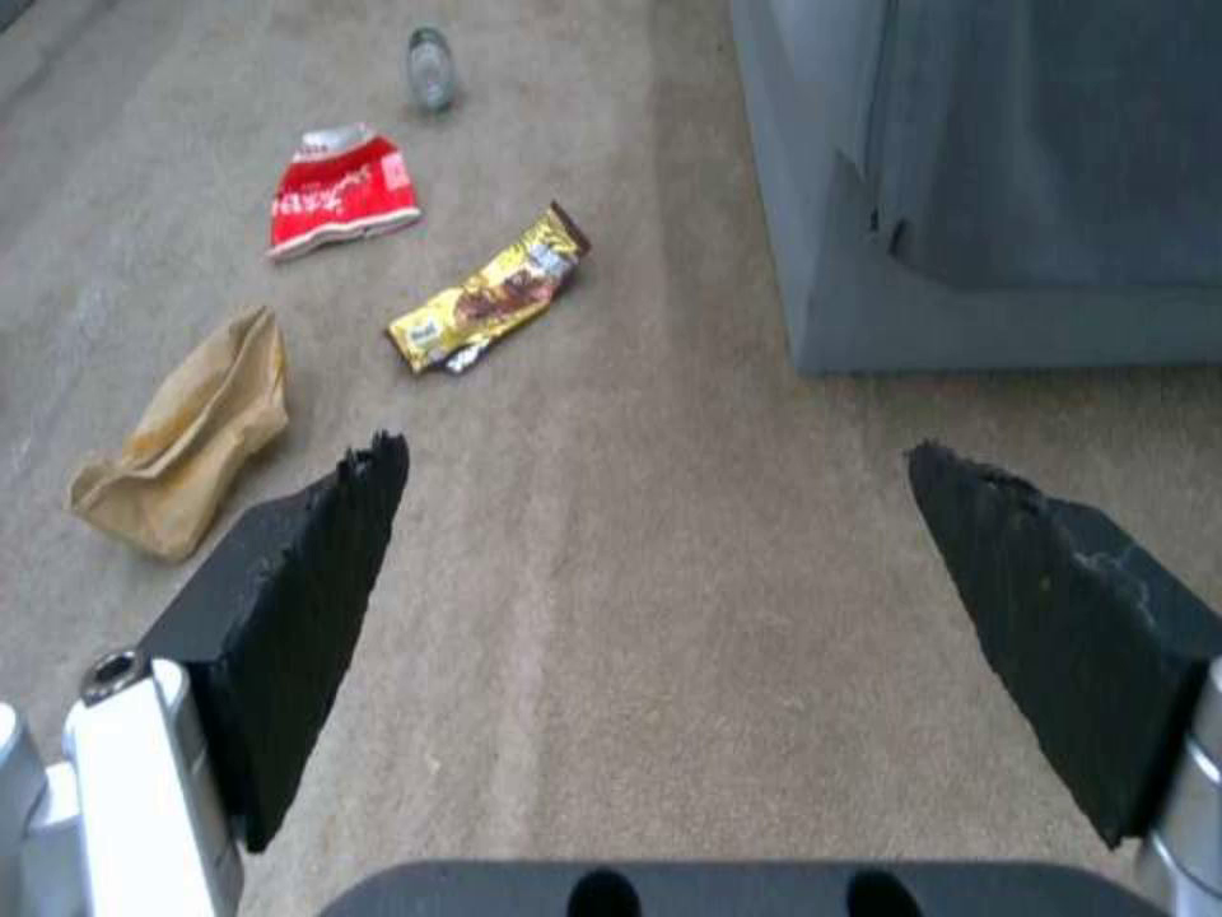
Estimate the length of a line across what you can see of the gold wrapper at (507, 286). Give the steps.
Actual span ≈ 19.7 cm
Edge pixels: (407, 361), (581, 232)
Span in pixels = √((581 − 407)² + (361 − 232)²) = 217 px
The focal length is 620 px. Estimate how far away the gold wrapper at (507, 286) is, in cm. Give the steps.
Distance from the camera = focal length × actual span / span in pixels = 620 × 19.7 / 217 = 56.3 cm
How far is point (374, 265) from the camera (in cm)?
67.5
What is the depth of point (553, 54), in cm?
89.0
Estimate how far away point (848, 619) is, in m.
0.434
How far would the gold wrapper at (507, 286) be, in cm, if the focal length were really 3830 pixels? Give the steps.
Distance from the camera = focal length × actual span / span in pixels = 3830 × 19.7 / 217 = 347.7 cm
